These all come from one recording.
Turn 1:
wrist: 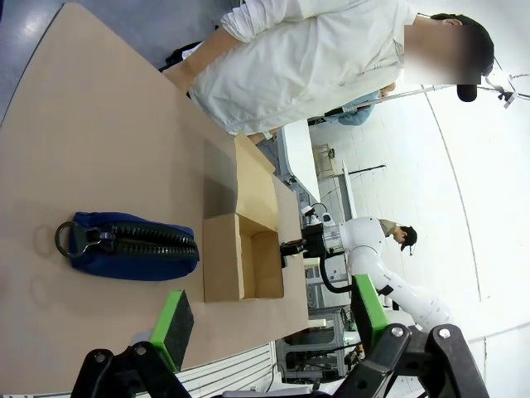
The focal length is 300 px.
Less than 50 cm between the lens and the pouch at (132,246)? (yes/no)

yes

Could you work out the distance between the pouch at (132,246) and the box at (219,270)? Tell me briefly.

My estimate is 28.1 cm.

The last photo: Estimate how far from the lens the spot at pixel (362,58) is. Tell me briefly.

I'd estimate 64.7 cm.

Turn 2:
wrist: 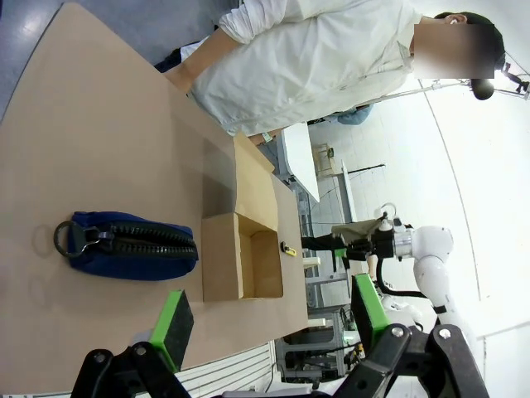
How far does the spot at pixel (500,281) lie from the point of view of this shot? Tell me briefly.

Roughly 307.2 cm from the viewpoint.

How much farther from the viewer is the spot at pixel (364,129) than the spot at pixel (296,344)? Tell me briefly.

Just about 184.4 cm.

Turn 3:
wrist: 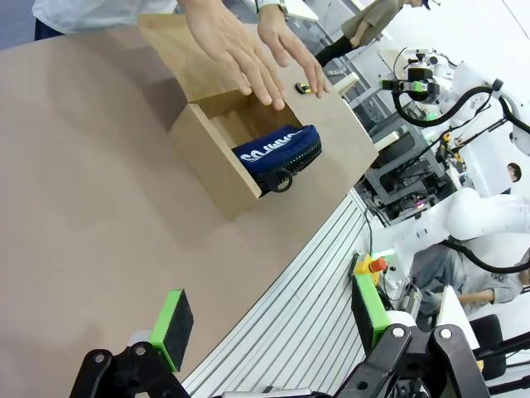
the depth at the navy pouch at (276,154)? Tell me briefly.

47.6 cm.

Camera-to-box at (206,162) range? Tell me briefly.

Close to 45.8 cm.

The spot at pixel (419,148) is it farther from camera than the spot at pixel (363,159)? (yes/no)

yes

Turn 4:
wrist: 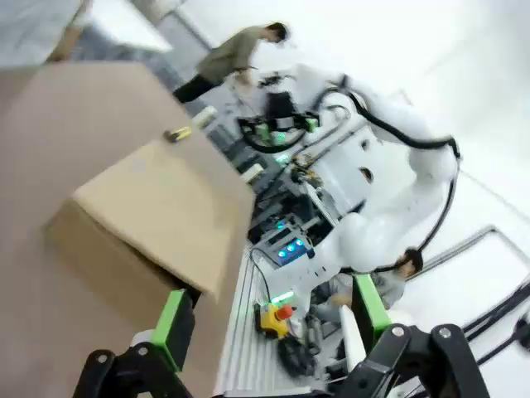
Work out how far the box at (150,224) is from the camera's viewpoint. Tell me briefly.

I'd estimate 33.9 cm.

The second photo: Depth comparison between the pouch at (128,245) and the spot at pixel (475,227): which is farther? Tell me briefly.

It would be the spot at pixel (475,227).

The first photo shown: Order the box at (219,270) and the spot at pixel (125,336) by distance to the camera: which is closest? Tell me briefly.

Looks like the spot at pixel (125,336).

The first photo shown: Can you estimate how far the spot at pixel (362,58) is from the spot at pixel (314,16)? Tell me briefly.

I get 15.5 cm.

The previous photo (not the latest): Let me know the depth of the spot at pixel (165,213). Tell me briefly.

The spot at pixel (165,213) sits about 42.4 cm away.

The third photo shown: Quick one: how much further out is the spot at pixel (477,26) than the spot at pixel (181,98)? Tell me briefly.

It's 195.1 cm farther away.

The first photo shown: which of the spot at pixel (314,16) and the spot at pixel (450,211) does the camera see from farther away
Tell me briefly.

The spot at pixel (450,211) sits farther back.

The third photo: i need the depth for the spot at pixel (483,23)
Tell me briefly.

241.5 cm, roughly.

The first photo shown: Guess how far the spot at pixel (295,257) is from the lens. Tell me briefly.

119.4 cm from the camera.

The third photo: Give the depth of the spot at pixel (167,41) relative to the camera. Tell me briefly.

Its depth is about 44.2 cm.

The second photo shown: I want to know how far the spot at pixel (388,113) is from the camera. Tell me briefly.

Approximately 434.4 cm.

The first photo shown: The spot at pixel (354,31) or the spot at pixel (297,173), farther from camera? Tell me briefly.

I think the spot at pixel (297,173).

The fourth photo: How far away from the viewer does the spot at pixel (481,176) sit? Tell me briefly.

I'd say 298.8 cm.

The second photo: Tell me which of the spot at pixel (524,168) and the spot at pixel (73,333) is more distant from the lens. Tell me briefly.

The spot at pixel (524,168).

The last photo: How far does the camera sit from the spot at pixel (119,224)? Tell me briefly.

It's about 29.3 cm away.

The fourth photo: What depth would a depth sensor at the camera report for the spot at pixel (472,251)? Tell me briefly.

Close to 241.4 cm.

